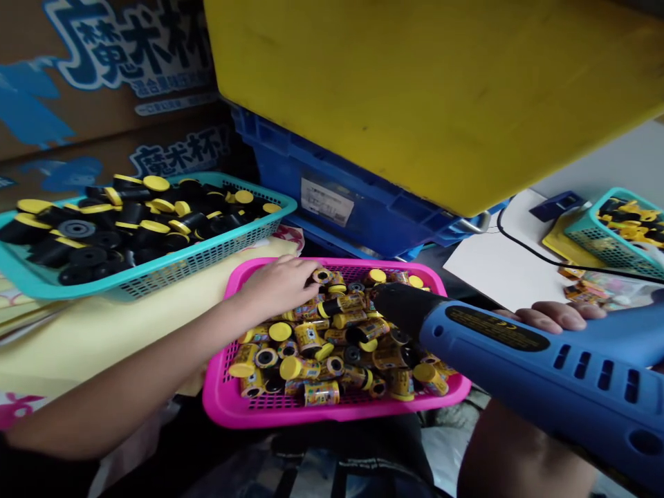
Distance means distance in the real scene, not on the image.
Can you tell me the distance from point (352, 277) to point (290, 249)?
0.157 meters

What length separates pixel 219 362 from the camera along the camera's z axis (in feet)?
0.872

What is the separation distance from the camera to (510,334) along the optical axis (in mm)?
144

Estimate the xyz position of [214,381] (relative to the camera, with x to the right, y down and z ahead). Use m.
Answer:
(-0.140, 0.207, 0.254)

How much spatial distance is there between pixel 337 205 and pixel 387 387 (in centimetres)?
36.9

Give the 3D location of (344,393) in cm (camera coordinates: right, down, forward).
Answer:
(1.7, 26.3, 29.5)

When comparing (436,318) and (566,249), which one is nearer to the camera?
(436,318)

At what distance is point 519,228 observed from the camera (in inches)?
25.75

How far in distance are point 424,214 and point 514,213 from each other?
2.072 feet

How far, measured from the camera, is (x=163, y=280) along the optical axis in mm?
295

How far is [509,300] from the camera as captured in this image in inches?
52.36

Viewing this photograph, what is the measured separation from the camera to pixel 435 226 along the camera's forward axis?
0.929ft

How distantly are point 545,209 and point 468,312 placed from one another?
30.08 inches

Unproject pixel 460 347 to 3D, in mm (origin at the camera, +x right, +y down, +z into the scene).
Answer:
(93, 93, 155)

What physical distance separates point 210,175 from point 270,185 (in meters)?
0.136

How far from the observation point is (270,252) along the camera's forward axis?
0.445 metres

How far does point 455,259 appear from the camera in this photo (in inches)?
53.89

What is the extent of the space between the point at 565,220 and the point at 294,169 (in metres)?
0.813

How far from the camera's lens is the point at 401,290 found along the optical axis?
23.3 centimetres
